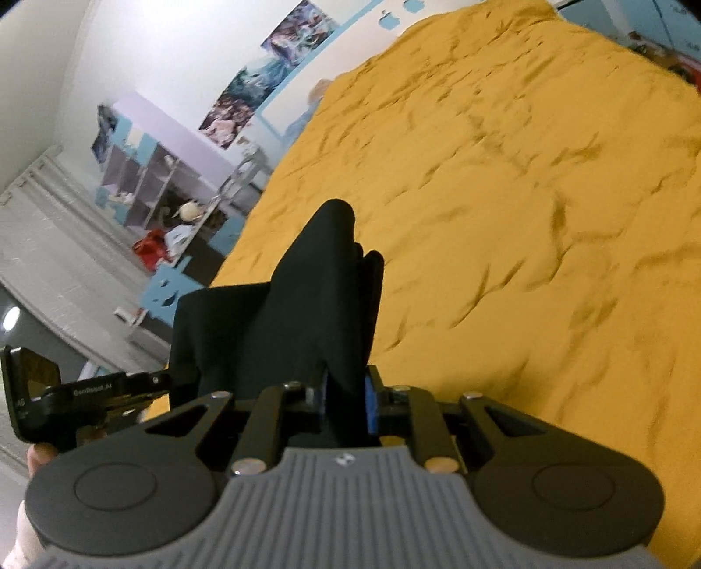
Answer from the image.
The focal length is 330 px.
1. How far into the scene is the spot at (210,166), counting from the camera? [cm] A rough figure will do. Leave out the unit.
207
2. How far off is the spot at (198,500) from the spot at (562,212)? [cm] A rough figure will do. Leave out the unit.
37
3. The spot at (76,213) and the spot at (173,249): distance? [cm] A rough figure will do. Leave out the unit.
121
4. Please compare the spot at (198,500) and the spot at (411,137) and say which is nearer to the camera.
spot at (198,500)
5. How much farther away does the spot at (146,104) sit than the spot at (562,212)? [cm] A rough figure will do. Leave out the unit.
148
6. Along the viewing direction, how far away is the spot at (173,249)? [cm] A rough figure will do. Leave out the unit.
234
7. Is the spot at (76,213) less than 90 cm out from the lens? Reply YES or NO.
NO
